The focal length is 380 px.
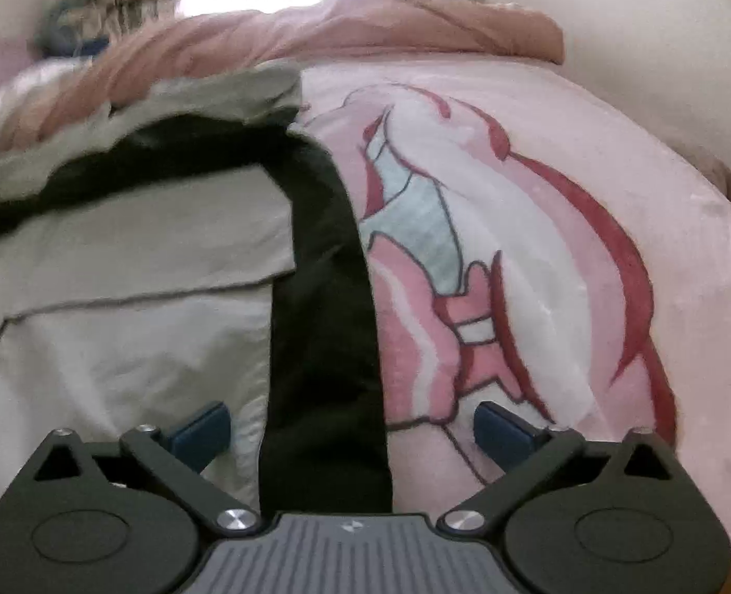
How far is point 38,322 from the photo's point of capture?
161 mm

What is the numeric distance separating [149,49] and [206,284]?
0.76 m

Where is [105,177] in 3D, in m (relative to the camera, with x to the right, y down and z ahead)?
(-0.216, -0.104, 0.260)

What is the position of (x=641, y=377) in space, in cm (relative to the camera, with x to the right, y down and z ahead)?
(13.2, 3.6, 14.7)

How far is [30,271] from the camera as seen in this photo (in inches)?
7.86

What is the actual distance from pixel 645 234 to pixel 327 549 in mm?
282

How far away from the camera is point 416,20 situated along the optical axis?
695mm

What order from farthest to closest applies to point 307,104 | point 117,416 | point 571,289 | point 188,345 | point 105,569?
point 307,104 → point 571,289 → point 188,345 → point 117,416 → point 105,569

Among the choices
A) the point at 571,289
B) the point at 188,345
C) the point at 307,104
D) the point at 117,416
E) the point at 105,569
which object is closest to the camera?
the point at 105,569

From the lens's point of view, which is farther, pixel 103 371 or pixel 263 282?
pixel 263 282

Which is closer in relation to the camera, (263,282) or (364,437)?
(364,437)

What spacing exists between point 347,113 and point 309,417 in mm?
310

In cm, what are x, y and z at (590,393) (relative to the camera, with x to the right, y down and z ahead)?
(9.8, 4.0, 14.3)

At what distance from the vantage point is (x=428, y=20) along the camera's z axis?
2.286 feet

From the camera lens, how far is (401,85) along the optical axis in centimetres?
42.3

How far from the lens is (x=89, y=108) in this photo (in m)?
0.59

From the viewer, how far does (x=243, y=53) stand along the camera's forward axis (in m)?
0.66

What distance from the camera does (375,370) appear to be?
14.8cm

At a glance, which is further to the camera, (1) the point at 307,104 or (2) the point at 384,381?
(1) the point at 307,104

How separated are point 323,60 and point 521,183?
57.4 cm

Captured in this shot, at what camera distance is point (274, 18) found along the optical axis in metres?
0.69

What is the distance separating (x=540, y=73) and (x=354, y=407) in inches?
27.44

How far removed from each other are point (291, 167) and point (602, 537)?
27.0cm
